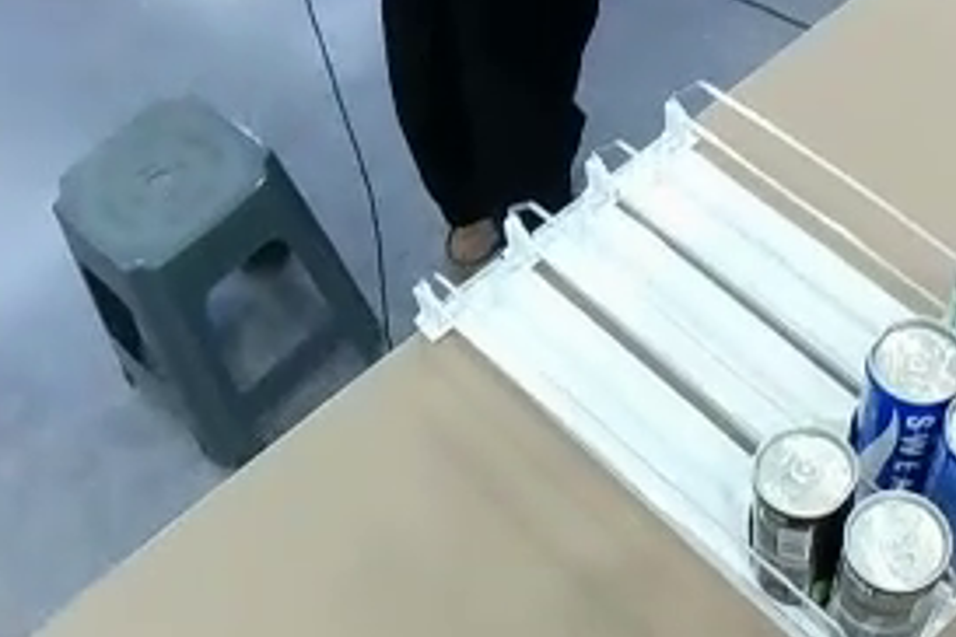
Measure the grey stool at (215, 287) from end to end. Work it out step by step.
Physical span ≈ 44.9 cm
Edges: (114, 134), (285, 391)
Span in pixels = √((285 − 114)² + (391 − 134)²) = 309 px
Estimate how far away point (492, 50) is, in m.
1.45
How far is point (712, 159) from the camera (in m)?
0.87
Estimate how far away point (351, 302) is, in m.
1.84
